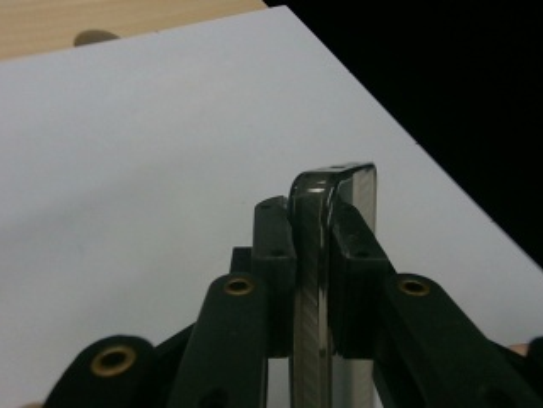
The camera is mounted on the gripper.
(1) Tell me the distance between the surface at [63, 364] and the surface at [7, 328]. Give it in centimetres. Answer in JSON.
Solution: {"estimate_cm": 3.7}
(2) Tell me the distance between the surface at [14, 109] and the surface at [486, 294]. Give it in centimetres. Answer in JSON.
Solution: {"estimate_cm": 44.0}
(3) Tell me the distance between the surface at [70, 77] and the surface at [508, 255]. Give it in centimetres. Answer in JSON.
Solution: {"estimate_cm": 46.3}
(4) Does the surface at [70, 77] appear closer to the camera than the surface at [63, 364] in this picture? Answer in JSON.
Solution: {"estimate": false}
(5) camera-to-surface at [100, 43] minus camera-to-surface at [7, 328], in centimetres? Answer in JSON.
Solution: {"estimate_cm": 12.8}
